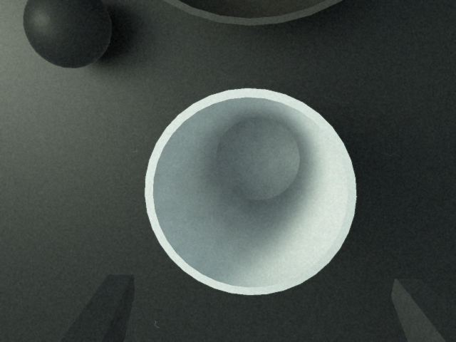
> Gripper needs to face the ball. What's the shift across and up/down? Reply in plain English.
8.6 cm to the left and 5.0 cm up should do it.
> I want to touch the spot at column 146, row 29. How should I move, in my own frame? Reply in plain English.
5.5 cm to the left, 4.6 cm up and 16.2 cm forward, gripper frame.
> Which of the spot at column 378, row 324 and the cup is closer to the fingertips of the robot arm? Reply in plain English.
The cup.
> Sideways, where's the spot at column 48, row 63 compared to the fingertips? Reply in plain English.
My estimate is 11.4 cm to the left.
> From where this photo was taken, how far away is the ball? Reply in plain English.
Estimated at 20.6 cm.
